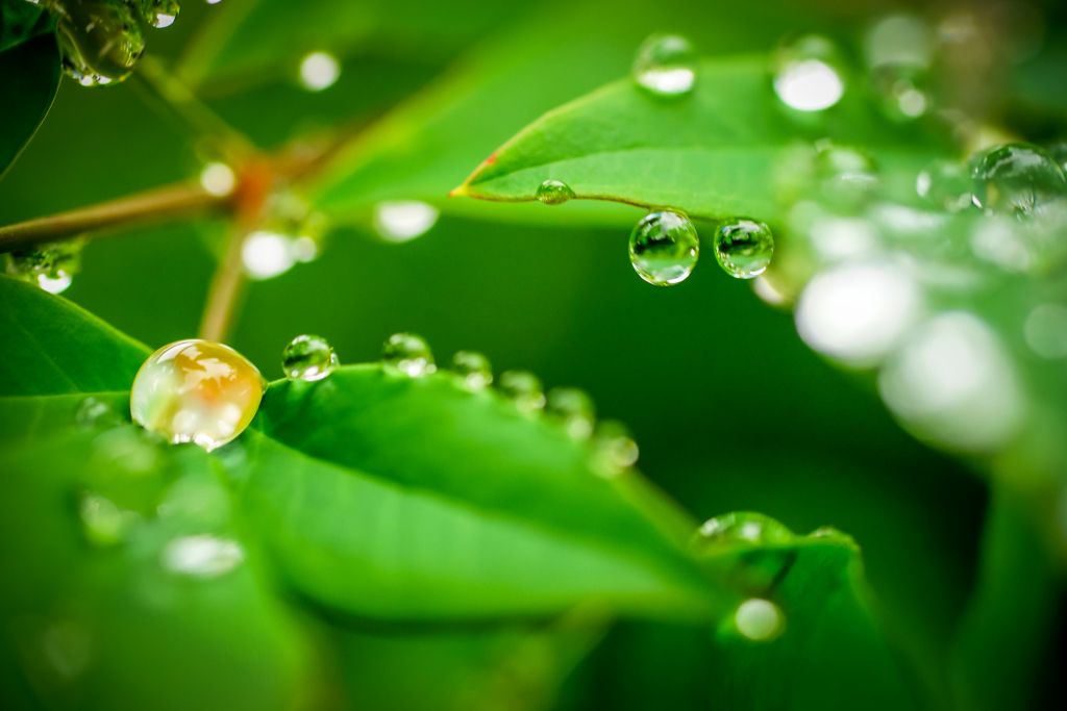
Looking through the camera, the out-of-focus leaf at 450,505 is about 0.03 metres away.
The depth at the point at 1036,166 is 0.05 metres.
The distance between the lens and the point at 202,354 is 0.04 metres.
